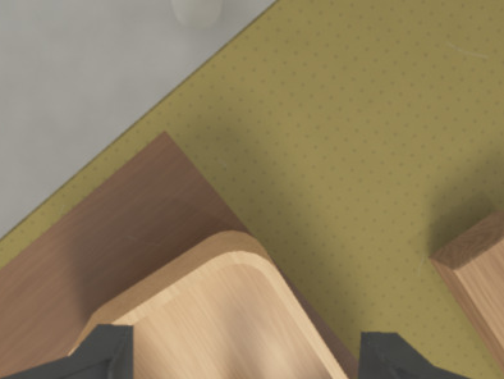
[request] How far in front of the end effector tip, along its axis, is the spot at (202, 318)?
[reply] 15.7 centimetres
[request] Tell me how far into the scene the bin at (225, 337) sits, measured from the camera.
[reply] 31.5 centimetres
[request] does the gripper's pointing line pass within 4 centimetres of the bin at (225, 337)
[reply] no
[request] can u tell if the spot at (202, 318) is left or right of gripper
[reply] left
